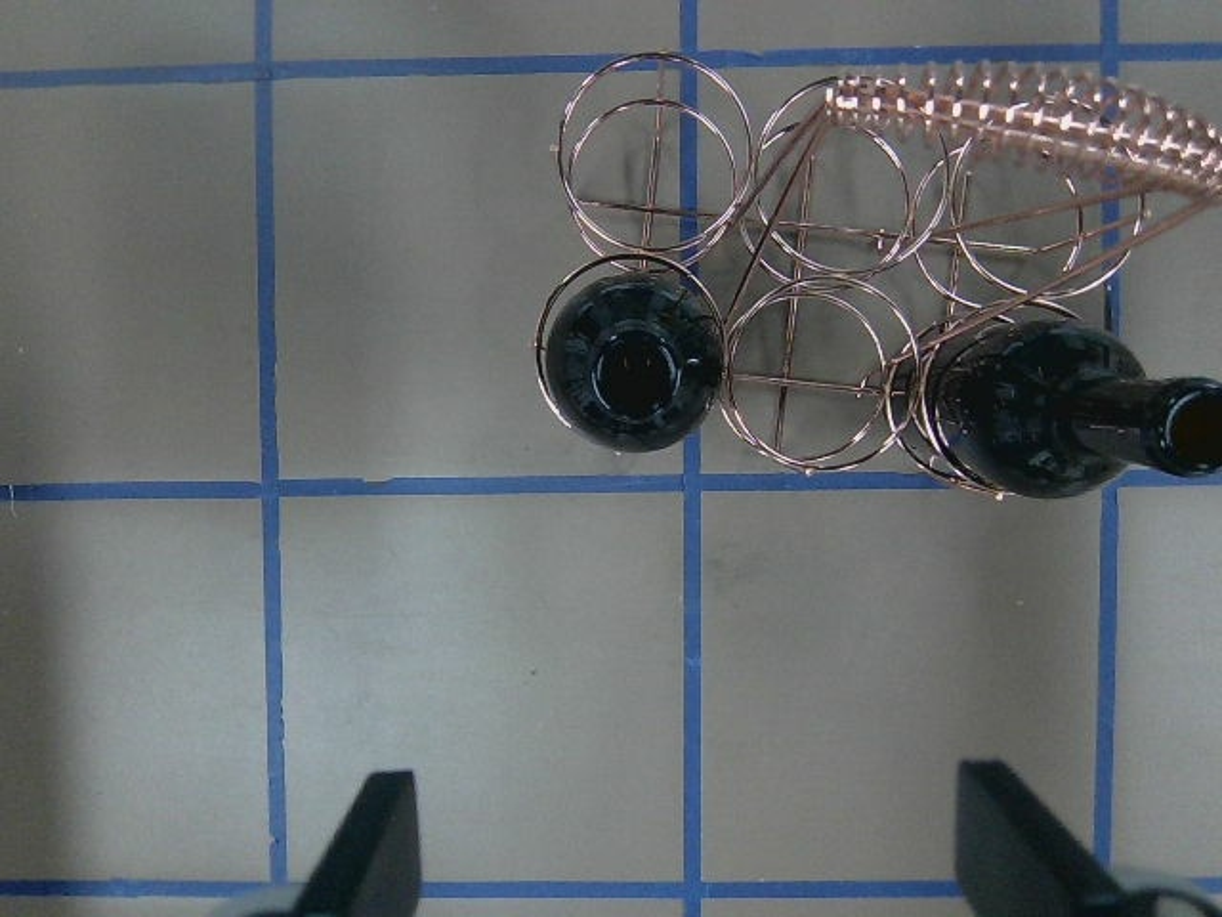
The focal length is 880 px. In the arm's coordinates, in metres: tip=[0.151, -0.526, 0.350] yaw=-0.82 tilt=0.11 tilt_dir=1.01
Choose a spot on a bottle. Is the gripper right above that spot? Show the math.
Bottle: at (1045, 405)
Spot straight below the gripper: (656, 568)
Gap right in the picture ≈ 0.142 m
Gap up in the picture ≈ 0.079 m
Picture right, in the arm's axes = (cos(yaw), sin(yaw)) = (cos(-0.82), sin(-0.82)) = (0.682, -0.731)
Picture up, in the arm's axes = (-sin(yaw), cos(yaw)) = (0.731, 0.682)
Move = gap right × picture right + gap up × picture up = 0.142 × (0.682, -0.731) + 0.079 × (0.731, 0.682) = (0.155, -0.050) m
New position = tip + move = (0.151, -0.526) + (0.155, -0.050) = (0.306, -0.576) m
Length of the move = √(0.155² + (-0.050)²) = 0.163 m
Lined up (within 0.02 m)? 0.163 ≥ 0.02, so no
